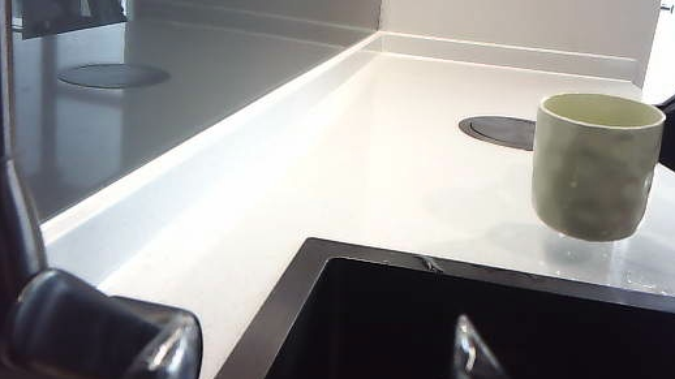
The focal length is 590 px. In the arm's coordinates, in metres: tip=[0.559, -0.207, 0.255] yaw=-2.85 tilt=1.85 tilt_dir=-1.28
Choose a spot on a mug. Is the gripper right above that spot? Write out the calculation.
Mug: at (597, 142)
Where the gripper would land: below the image
Gap right in the image ≈ 0.162 m
Gap up in the image ≈ 0.323 m
Image right, in the arm's axes = (cos(yaw), sin(yaw)) = (cos(-2.85), sin(-2.85)) = (-0.958, -0.287)
Image up, in the arm's axes = (-sin(yaw), cos(yaw)) = (0.287, -0.958)
Move = gap right × image right + gap up × image up = 0.162 × (-0.958, -0.287) + 0.323 × (0.287, -0.958) = (-0.062, -0.356) m
New position = tip + move = (0.559, -0.207) + (-0.062, -0.356) = (0.497, -0.563) m
Length of the move = √((-0.062)² + (-0.356)²) = 0.361 m
Lined up (within 0.02 m)? 0.361 ≥ 0.02, so no
